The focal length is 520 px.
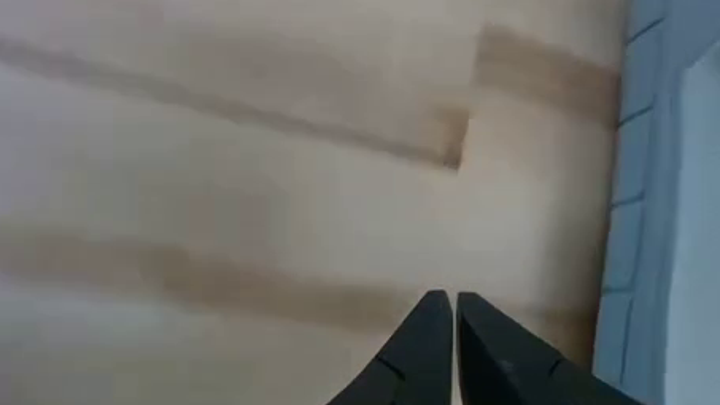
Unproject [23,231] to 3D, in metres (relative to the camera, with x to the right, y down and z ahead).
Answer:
(-0.068, 0.006, 0.113)

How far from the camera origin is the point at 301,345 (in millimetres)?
127

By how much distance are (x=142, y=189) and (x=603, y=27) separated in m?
0.140

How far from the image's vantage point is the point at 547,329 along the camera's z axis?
145 mm

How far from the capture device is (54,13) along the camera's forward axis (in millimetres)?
118

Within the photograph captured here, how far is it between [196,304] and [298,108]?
0.052 m

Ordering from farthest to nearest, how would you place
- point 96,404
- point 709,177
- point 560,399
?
point 709,177
point 96,404
point 560,399

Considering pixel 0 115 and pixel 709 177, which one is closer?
pixel 0 115

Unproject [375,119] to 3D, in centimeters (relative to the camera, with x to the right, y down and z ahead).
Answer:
(0.5, -2.1, 13.5)

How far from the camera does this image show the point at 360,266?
0.132 metres

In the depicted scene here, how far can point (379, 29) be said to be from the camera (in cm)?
13.7

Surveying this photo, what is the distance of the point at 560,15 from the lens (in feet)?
0.505

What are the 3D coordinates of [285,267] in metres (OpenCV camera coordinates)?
(-0.018, 0.016, 0.127)

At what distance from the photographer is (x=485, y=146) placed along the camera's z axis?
143 mm

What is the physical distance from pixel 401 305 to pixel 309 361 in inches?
1.05

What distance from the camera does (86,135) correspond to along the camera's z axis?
11.8 centimetres

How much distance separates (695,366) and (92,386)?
0.530 feet

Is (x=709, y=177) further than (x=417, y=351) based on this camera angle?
Yes

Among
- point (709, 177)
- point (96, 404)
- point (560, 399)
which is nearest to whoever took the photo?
point (560, 399)

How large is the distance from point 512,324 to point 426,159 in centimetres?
6.4

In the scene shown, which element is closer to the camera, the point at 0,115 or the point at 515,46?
the point at 0,115

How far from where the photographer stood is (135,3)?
0.123 meters

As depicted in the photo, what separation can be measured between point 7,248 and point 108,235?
0.018m
